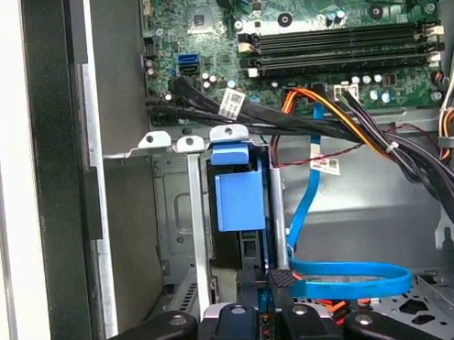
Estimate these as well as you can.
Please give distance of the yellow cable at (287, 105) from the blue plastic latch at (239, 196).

About 4.7 in

